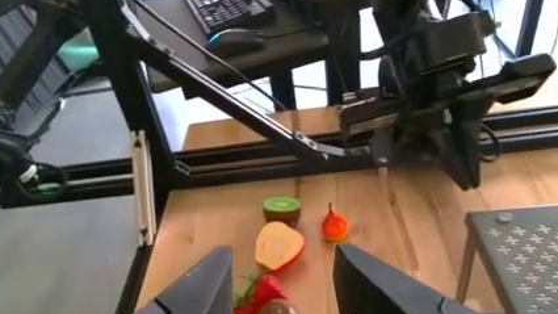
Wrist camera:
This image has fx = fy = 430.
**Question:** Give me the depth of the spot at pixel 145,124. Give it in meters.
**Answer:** 0.559

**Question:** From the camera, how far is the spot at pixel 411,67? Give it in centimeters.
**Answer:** 38.4

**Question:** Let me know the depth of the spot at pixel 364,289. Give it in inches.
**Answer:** 3.3

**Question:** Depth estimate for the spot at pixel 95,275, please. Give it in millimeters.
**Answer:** 1628

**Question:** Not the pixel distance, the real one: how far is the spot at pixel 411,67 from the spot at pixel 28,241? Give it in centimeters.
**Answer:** 199.4

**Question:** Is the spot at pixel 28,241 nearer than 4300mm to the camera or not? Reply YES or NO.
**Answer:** YES.

